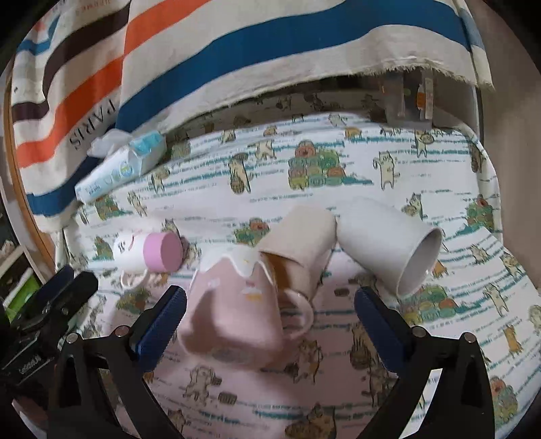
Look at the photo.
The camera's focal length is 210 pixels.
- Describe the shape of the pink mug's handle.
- a curved loop
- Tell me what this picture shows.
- Several mugs and cups lie on a cloth printed with animals and plants, with a striped fabric behind them and black gripper fingers in the foreground.
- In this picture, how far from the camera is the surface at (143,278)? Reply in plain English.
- Maybe 270 millimeters.
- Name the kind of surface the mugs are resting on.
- a cloth printed with small animals and greenery
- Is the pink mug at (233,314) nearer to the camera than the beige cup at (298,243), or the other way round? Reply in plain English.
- The pink mug, I think.
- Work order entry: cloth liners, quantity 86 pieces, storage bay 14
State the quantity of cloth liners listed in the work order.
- 86 pieces
